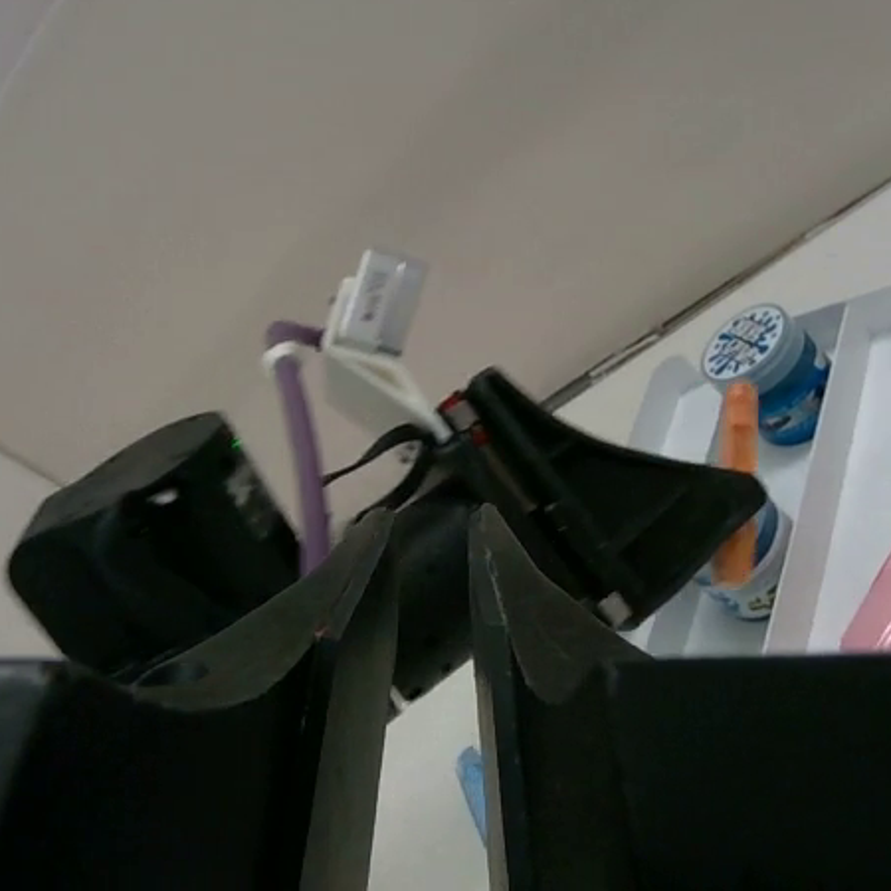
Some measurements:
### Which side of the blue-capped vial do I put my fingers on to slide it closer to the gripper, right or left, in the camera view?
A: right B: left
A

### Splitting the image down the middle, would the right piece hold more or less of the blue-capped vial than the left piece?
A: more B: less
A

